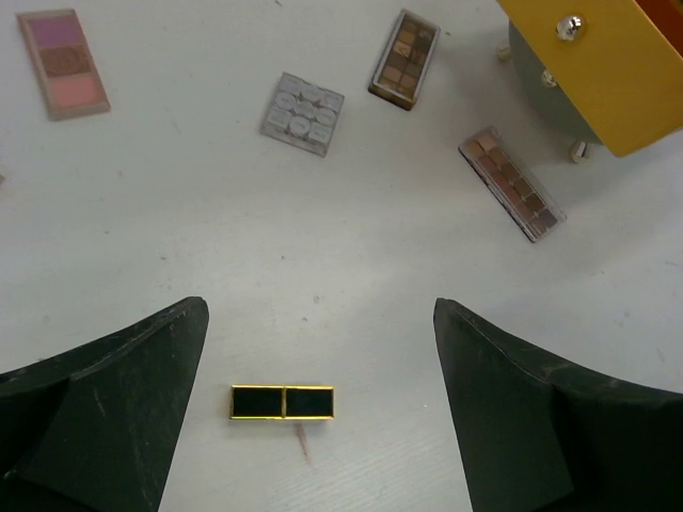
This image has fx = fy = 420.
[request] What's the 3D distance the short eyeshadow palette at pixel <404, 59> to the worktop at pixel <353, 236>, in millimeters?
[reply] ~226mm
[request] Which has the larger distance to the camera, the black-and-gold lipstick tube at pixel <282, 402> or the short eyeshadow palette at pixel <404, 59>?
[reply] That's the short eyeshadow palette.
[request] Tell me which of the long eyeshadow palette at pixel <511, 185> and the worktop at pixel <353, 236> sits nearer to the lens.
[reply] The worktop, by the look of it.
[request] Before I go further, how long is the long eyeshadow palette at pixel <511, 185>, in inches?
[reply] 5.1in.
